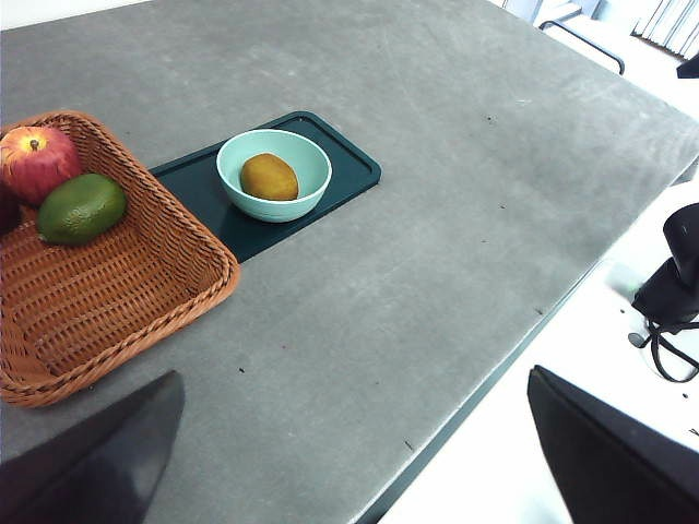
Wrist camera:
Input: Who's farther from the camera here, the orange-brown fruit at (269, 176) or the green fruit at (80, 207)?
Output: orange-brown fruit
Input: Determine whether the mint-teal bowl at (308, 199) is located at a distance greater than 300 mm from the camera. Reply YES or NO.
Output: YES
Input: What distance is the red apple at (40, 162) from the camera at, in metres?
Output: 0.450
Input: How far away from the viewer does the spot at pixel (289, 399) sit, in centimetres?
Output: 42.9
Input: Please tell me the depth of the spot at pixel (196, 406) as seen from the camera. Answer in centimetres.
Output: 41.0
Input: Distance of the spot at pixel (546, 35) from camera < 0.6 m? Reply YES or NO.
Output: NO
